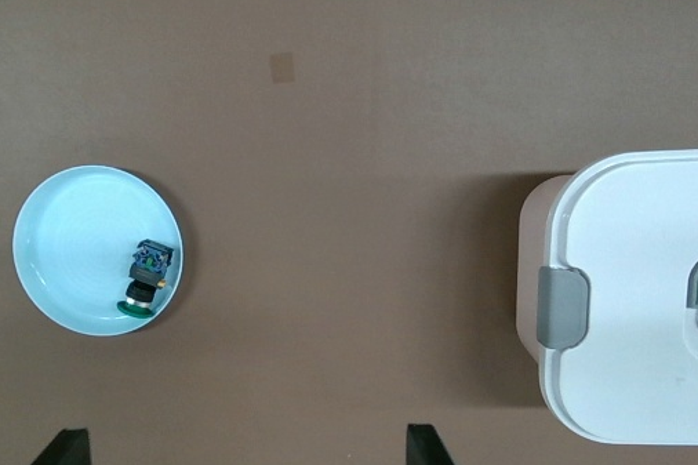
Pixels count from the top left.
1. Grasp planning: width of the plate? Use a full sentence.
Side to side, the width of the plate is about 0.185 meters.
